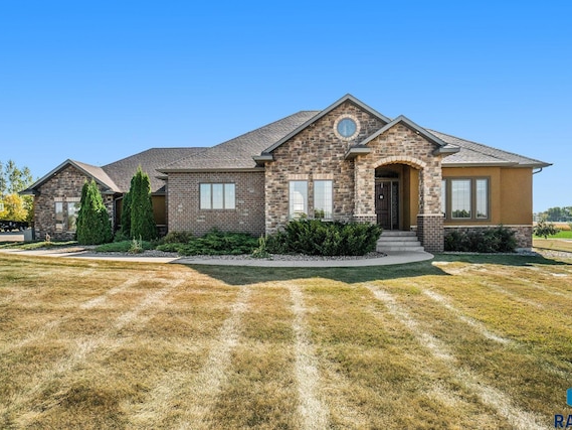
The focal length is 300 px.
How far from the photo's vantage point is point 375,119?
13.9m

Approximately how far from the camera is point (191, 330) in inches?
179

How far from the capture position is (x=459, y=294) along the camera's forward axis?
6.57 meters

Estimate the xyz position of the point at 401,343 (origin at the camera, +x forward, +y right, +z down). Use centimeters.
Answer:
(421, 158, 177)

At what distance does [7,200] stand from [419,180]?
56765 millimetres

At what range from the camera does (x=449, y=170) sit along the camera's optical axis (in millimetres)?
14694

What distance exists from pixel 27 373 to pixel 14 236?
28684mm

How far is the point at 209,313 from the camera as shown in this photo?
5280 mm

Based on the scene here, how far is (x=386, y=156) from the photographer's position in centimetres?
1309

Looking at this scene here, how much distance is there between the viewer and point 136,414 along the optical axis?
270cm

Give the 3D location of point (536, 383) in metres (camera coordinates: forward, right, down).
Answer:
(3.32, 2.67, 1.79)

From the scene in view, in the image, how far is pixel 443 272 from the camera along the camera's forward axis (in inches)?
348

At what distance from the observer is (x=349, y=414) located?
2752 mm

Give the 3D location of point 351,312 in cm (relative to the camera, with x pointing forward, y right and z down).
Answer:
(538, 115, 172)

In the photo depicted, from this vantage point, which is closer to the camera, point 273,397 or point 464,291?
point 273,397

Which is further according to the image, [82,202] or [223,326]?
[82,202]

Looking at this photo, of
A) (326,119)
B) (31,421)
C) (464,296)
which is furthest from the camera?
(326,119)

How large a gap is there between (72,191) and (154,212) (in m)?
4.98

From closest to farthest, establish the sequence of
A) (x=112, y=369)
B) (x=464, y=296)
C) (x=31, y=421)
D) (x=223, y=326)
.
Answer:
(x=31, y=421), (x=112, y=369), (x=223, y=326), (x=464, y=296)

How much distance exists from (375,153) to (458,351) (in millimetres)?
10241

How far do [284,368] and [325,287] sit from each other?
11.8 ft

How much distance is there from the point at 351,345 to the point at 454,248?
11615 mm

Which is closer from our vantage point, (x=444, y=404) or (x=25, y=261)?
(x=444, y=404)
